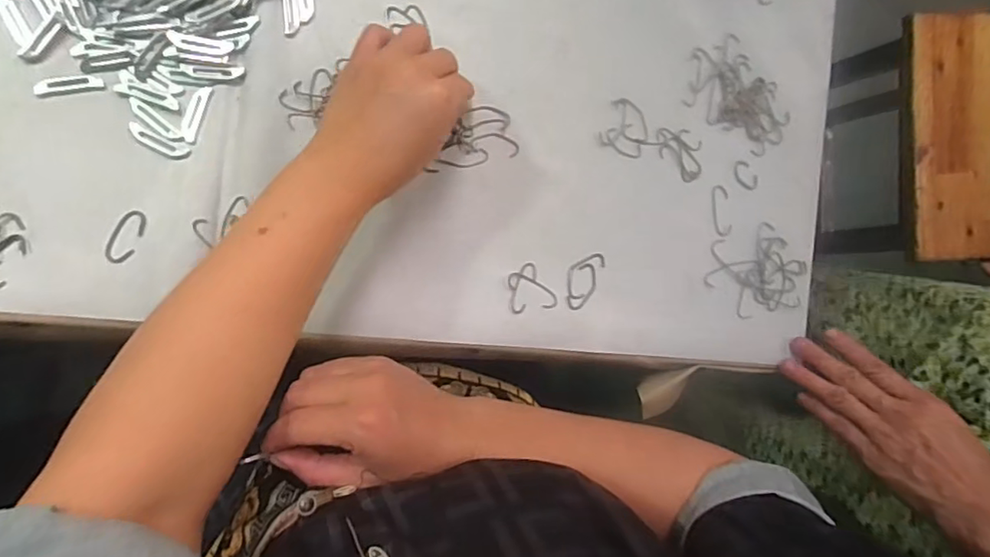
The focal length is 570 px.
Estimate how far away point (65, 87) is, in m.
0.386
